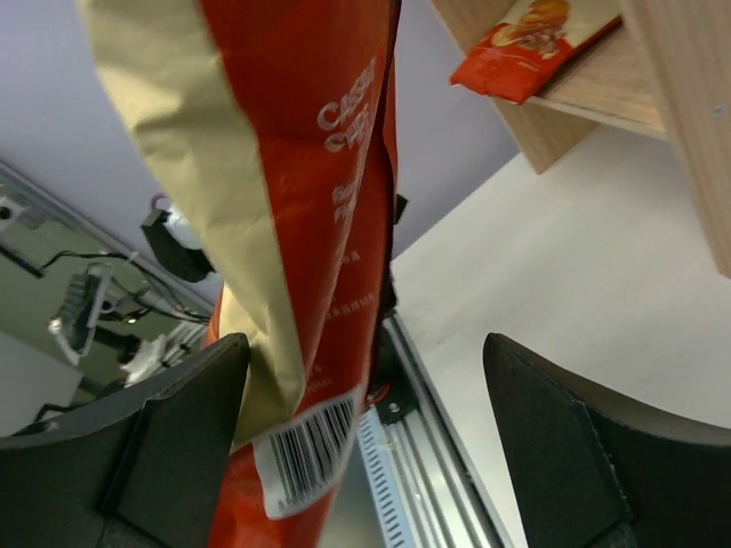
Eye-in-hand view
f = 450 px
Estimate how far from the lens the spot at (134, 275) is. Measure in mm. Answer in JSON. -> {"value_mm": 889}
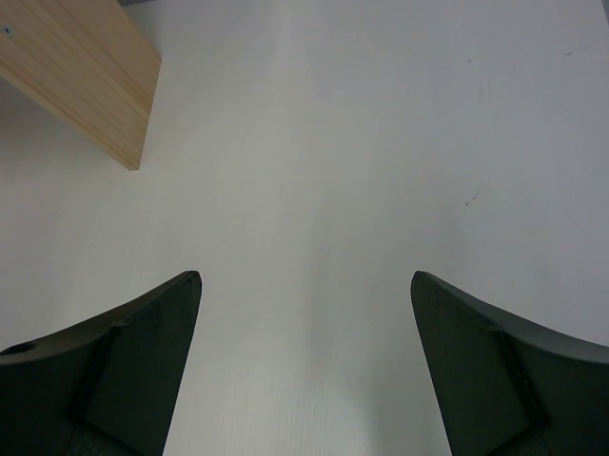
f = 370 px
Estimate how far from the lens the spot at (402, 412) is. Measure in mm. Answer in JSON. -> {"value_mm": 357}
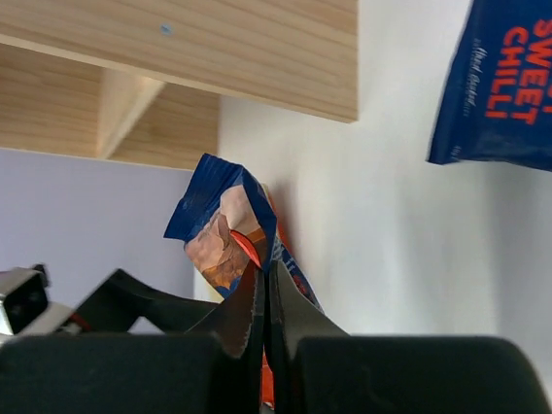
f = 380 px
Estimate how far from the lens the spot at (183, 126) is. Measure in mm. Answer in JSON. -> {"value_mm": 705}
